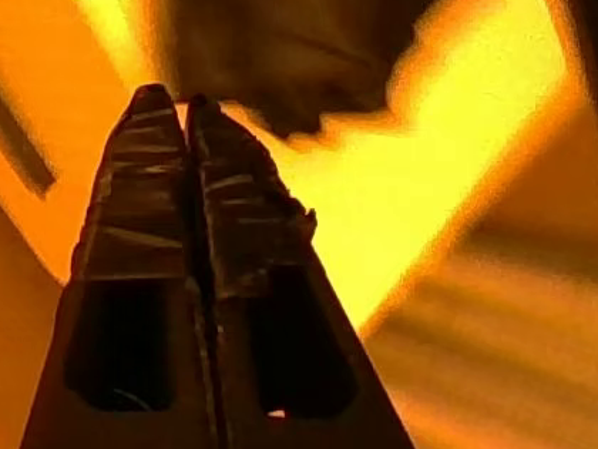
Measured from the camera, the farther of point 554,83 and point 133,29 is point 554,83.
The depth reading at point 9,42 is 18 in.
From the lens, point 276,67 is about 14 in away.
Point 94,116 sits 18 in from the camera.
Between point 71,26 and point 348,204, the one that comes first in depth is point 71,26.
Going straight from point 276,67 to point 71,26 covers 5 in.
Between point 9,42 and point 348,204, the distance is 8 in.
